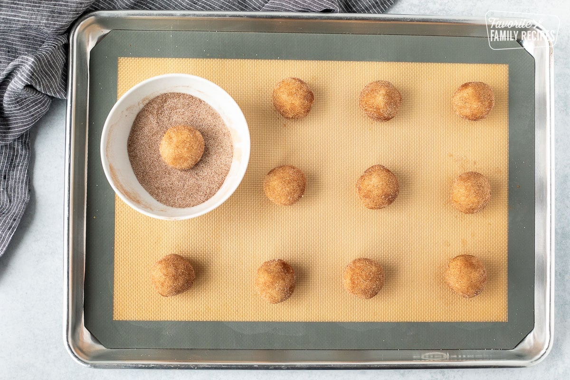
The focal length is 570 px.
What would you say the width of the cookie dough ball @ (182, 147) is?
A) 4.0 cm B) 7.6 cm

A

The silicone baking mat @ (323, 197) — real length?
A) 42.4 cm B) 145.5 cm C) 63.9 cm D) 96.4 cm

A

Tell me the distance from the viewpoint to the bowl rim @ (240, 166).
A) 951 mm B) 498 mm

B

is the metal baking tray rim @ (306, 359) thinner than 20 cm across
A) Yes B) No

B

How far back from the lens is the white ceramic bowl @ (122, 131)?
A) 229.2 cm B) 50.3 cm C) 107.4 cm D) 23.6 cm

B

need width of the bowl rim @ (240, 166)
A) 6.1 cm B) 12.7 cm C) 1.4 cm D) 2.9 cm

B

